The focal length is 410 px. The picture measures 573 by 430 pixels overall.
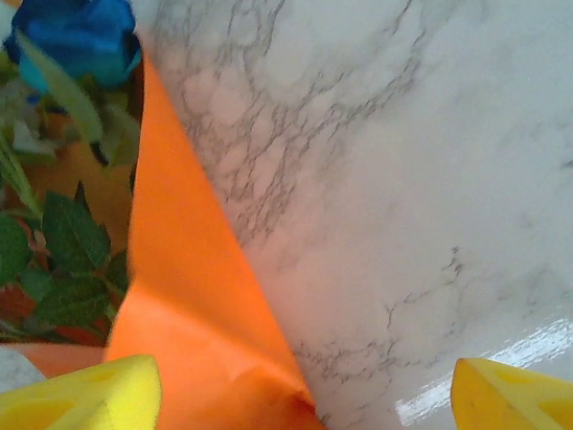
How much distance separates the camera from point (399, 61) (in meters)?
0.196

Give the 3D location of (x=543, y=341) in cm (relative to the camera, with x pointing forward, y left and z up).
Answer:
(21.4, -13.8, -6.8)

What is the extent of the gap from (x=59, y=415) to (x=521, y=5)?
0.212 metres

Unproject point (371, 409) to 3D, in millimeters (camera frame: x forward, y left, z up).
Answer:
(270, -57, -130)

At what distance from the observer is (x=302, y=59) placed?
0.213 meters

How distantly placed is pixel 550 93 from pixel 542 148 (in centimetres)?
2.4

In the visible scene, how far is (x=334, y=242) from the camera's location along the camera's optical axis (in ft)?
0.789

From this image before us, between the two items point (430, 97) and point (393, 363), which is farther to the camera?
point (393, 363)

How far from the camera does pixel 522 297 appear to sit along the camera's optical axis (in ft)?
0.690

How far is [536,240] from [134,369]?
19.5 cm

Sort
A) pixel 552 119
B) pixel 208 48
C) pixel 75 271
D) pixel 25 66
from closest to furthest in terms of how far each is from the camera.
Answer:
1. pixel 552 119
2. pixel 25 66
3. pixel 208 48
4. pixel 75 271

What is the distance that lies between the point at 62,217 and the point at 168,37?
12.6 cm

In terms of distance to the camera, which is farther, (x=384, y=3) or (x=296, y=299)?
(x=296, y=299)

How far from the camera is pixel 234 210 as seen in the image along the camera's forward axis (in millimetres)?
258

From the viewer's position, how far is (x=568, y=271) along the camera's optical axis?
0.650ft

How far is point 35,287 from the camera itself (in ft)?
0.919

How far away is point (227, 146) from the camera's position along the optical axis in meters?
0.246

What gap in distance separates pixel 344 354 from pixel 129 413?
0.201m

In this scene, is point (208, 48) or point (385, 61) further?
point (208, 48)

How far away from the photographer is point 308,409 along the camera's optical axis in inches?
10.74

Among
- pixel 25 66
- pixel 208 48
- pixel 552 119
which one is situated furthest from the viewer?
pixel 208 48

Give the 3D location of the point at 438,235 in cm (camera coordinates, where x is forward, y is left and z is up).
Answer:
(21.7, -8.1, -1.1)

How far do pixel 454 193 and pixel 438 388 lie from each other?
0.124 m
